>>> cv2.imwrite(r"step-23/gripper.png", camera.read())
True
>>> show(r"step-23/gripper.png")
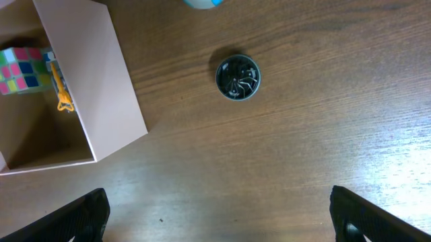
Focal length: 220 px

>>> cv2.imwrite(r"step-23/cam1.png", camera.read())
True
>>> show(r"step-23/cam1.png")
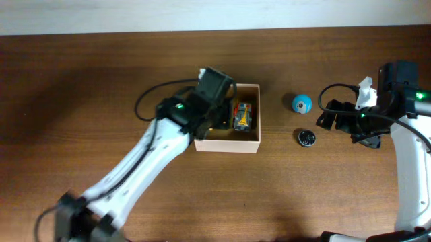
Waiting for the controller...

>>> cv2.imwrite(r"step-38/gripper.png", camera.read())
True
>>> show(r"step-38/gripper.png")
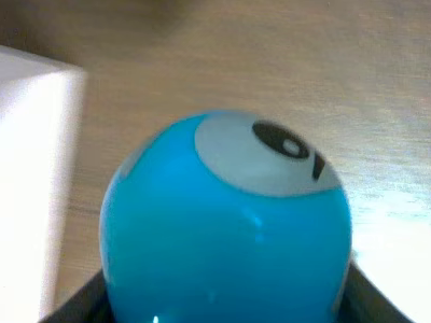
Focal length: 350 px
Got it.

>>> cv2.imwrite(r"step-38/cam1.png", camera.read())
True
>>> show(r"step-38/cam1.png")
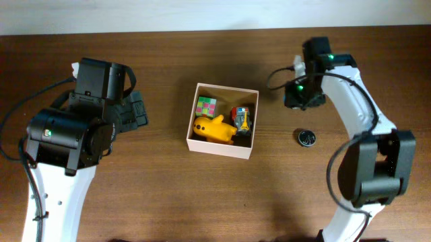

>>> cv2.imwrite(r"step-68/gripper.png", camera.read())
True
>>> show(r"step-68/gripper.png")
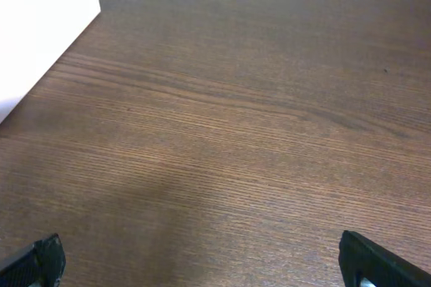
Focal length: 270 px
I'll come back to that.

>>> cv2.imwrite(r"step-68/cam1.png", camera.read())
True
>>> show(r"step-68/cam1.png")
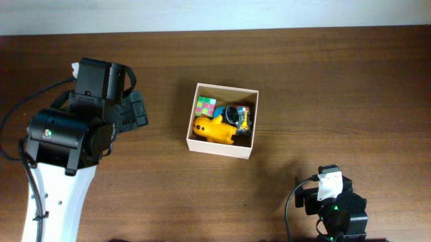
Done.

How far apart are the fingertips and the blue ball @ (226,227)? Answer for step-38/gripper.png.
36 millimeters
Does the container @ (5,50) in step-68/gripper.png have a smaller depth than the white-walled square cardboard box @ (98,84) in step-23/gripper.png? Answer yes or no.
Yes
